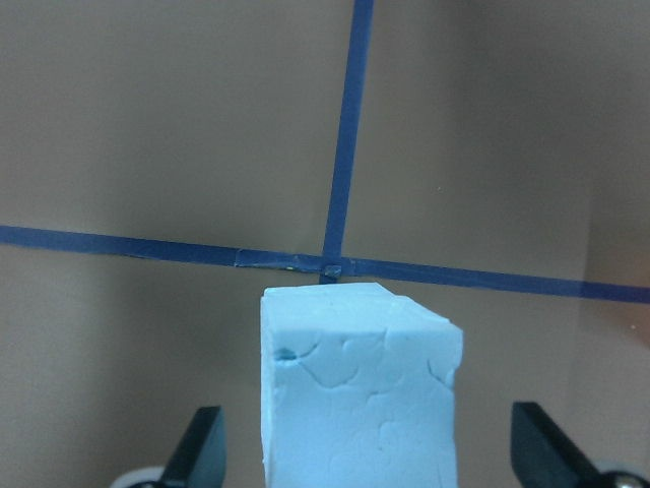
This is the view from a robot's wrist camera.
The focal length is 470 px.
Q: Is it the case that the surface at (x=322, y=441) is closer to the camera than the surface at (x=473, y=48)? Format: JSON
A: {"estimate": true}
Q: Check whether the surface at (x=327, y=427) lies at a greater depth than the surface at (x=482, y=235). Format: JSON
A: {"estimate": false}
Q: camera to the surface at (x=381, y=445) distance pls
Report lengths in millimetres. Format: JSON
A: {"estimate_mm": 160}
